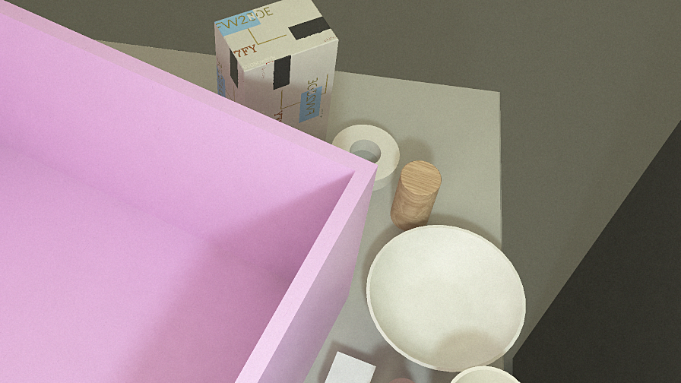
(1) Estimate how far the bowl located at (x=445, y=298) lies from the cylinder located at (x=415, y=194) in the physical scene. Answer in a sentence.
Solution: The distance from the cylinder located at (x=415, y=194) to the bowl located at (x=445, y=298) is 10 cm.
(2) The cylinder located at (x=415, y=194): less than 100 cm from camera? Return a boolean.
Solution: true
(3) Determine whether the surface at (x=400, y=185) is positioned farther from the camera than the surface at (x=511, y=254). Return a boolean.
Solution: false
(4) How far do you reckon the surface at (x=475, y=235) is from the box located at (x=279, y=63)? Answer in a sentence.
Solution: The surface at (x=475, y=235) and the box located at (x=279, y=63) sit about 24 cm from each other.
(5) Need depth of the bowl located at (x=445, y=298) from the camera. Answer in a sentence.
Solution: From the lens, the bowl located at (x=445, y=298) is about 80 cm away.
(6) In terms of depth, which comes first from the camera: the surface at (x=118, y=25) or the surface at (x=66, y=356)? Answer in a sentence.
Solution: Of the surface at (x=66, y=356) and the surface at (x=118, y=25), the one nearer the lens is the surface at (x=66, y=356).
(7) what is distance of the box located at (x=279, y=63) to the camera
Answer in a sentence.
Solution: Relative to the camera, the box located at (x=279, y=63) sits at a depth of 73 cm.
